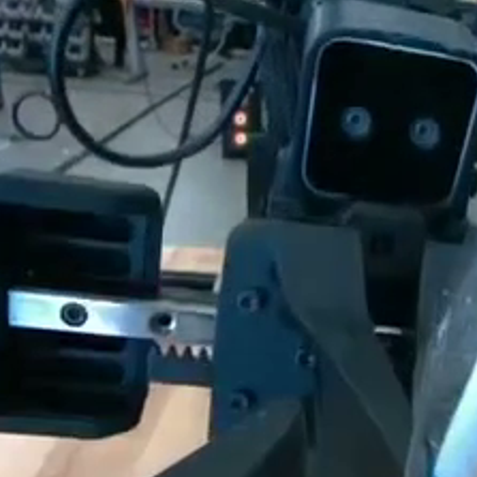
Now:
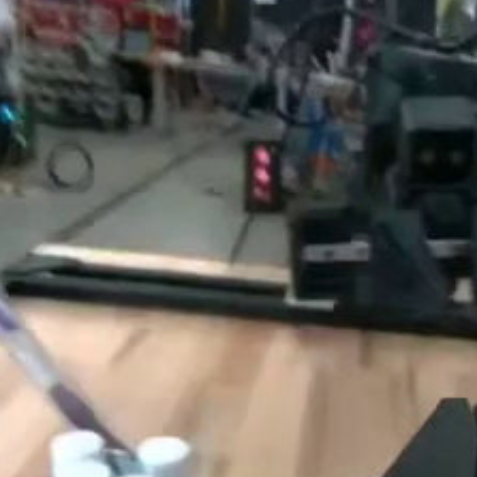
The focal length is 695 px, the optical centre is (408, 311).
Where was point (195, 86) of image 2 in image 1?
[170, 24]
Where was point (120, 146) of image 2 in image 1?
[92, 92]
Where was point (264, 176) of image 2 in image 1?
[242, 120]
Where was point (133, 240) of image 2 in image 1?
hidden
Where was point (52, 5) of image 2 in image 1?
out of view
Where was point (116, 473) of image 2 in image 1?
out of view
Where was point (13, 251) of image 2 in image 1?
out of view
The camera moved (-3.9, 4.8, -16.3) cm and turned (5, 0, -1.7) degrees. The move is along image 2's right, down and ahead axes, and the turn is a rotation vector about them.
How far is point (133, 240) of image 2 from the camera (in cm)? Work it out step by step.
Same point in image 1: hidden, so can't triangulate
Depth by eye: about 343.6 cm
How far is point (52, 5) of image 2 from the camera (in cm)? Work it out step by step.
Same point in image 1: out of view, so can't triangulate
Depth by eye: about 441.7 cm
